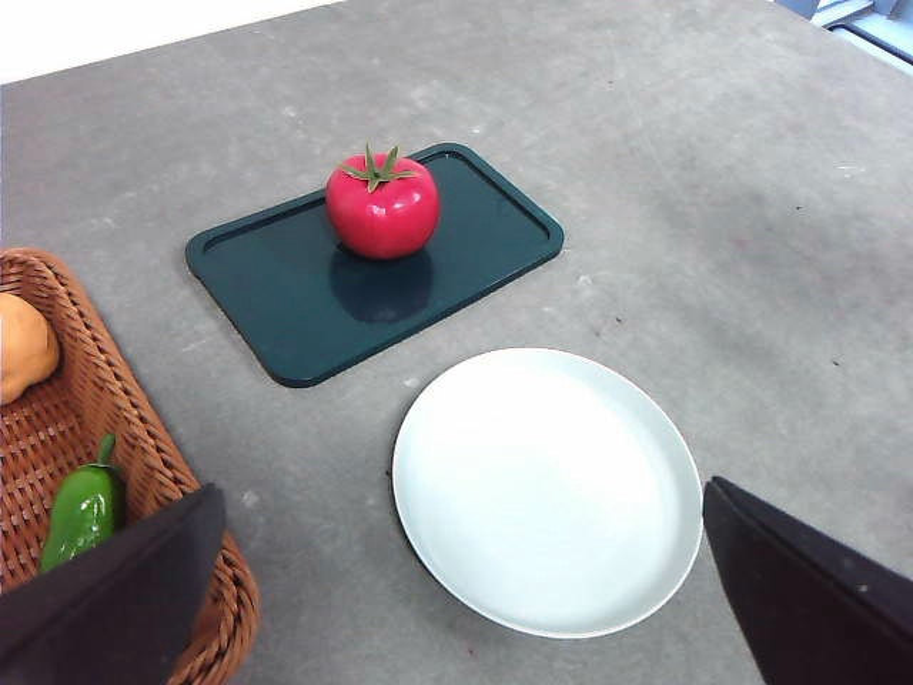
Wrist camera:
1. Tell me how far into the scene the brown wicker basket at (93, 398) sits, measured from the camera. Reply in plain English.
Looks like 361 millimeters.
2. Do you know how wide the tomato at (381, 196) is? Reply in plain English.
Approximately 81 millimeters.
